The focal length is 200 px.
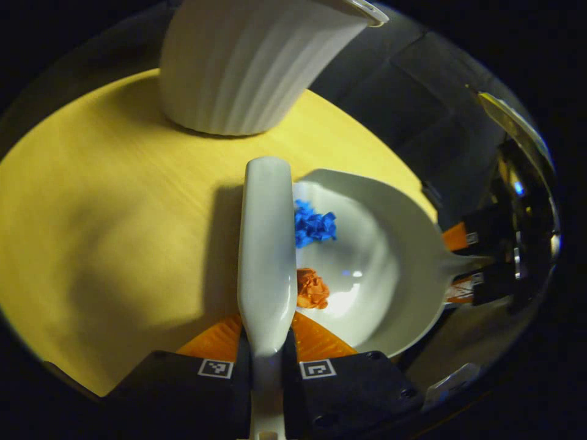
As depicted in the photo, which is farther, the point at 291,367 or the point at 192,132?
the point at 192,132

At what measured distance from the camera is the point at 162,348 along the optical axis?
0.295ft

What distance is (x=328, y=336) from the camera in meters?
0.10

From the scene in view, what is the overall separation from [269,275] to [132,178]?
14.3 centimetres

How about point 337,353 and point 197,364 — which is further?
point 337,353

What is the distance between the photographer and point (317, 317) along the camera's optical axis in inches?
5.90

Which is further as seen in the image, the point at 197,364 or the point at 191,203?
the point at 191,203

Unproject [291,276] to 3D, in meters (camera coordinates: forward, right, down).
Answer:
(0.109, 0.000, 0.037)

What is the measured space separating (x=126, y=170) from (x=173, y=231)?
0.267 feet

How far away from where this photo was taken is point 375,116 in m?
0.52

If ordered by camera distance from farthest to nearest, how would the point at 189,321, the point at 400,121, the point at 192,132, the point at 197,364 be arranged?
the point at 400,121 → the point at 192,132 → the point at 189,321 → the point at 197,364

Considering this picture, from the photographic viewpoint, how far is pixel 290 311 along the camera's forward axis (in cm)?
10.0

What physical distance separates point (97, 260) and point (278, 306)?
5.47 inches

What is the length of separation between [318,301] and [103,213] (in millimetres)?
192

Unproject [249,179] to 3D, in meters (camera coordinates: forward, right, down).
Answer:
(0.128, -0.029, -0.032)

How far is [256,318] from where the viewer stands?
93 millimetres

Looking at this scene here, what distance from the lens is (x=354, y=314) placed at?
163mm

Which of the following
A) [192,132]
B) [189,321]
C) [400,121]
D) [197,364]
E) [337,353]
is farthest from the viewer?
[400,121]

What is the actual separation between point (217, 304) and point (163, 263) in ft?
0.17

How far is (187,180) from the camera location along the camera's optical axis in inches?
5.68

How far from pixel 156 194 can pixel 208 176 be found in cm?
4.9

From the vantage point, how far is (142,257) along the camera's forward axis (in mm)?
107

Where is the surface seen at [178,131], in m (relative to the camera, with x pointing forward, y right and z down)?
(0.157, -0.114, -0.107)
